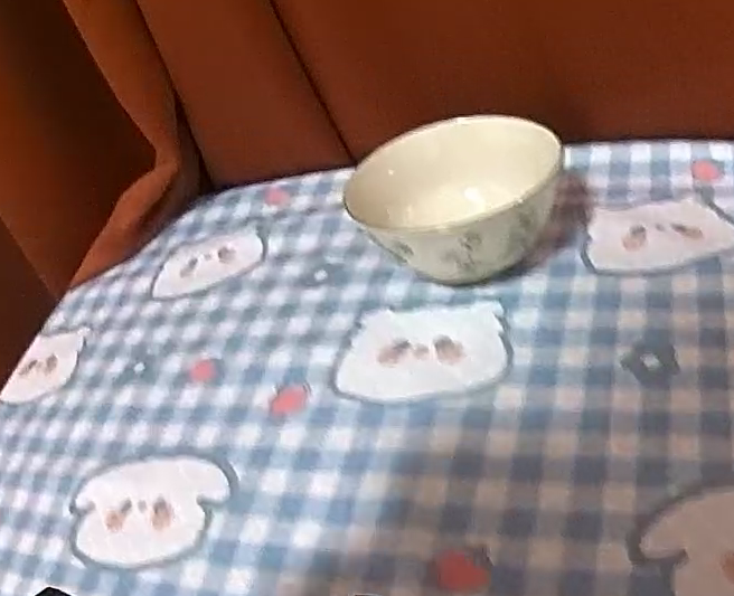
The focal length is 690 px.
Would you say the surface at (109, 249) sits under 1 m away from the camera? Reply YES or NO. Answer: YES
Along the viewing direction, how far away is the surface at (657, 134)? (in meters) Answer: 0.476 m
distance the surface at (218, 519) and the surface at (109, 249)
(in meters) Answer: 0.331 m
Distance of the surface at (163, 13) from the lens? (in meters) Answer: 0.481 m
